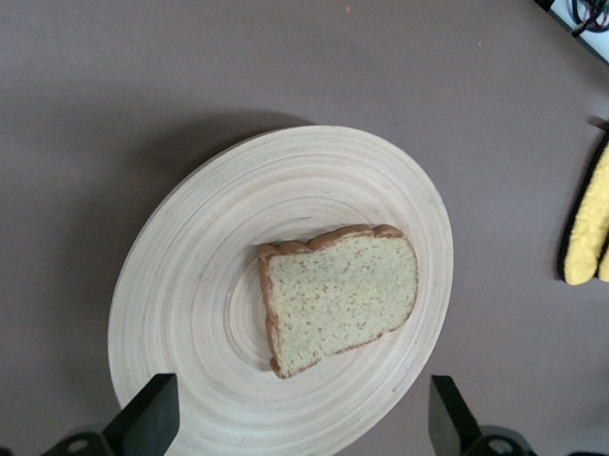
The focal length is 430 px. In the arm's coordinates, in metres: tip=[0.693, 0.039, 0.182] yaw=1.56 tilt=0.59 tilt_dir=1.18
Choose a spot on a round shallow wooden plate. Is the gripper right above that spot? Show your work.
Round shallow wooden plate: pixel (187, 316)
Spot straight below the gripper: (190, 272)
Error right in the image ≈ -0.006 m
Error up in the image ≈ -0.035 m
Image right, in the arm's axes = (cos(yaw), sin(yaw)) = (cos(1.56), sin(1.56)) = (0.011, 1.000)
Image up, in the arm's axes = (-sin(yaw), cos(yaw)) = (-1.000, 0.011)
Move = error right × image right + error up × image up = -0.006 × (0.011, 1.000) + (-0.035) × (-1.000, 0.011) = (0.035, -0.006) m
Target = tip + move = (0.693, 0.039) + (0.035, -0.006) = (0.728, 0.033) m
Length of the move = √(0.035² + (-0.006)²) = 0.036 m
Lined up (within 0.02 m)? 0.036 ≥ 0.02, so no
